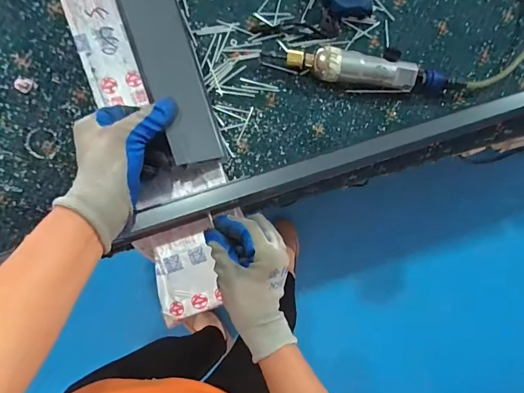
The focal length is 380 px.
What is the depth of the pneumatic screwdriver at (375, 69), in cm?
52.3
